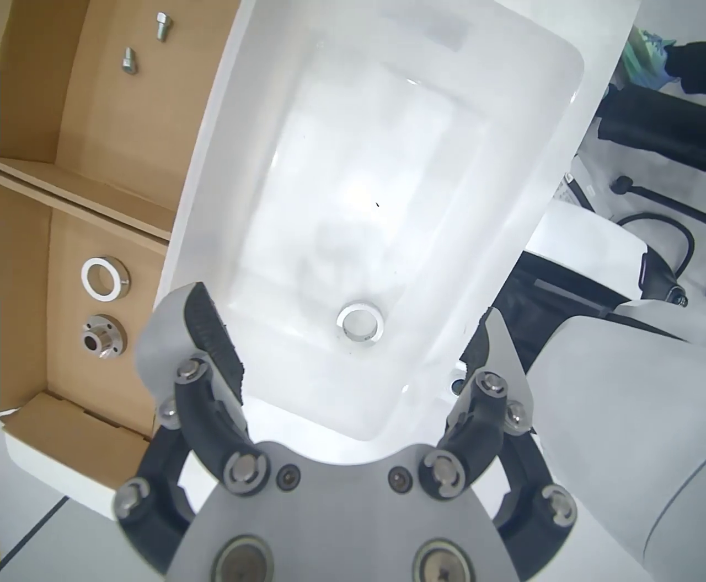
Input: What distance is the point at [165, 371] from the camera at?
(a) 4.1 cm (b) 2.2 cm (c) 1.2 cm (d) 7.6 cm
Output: (d) 7.6 cm
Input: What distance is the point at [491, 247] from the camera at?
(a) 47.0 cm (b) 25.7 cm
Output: (b) 25.7 cm
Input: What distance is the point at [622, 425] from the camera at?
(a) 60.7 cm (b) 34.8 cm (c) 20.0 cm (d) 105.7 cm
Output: (c) 20.0 cm
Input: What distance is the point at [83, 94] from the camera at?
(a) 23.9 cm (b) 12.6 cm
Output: (a) 23.9 cm
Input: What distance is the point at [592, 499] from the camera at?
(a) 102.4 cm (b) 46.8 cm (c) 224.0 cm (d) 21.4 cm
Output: (d) 21.4 cm
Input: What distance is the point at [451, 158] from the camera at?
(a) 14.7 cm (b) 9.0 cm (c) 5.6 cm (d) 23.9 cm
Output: (d) 23.9 cm
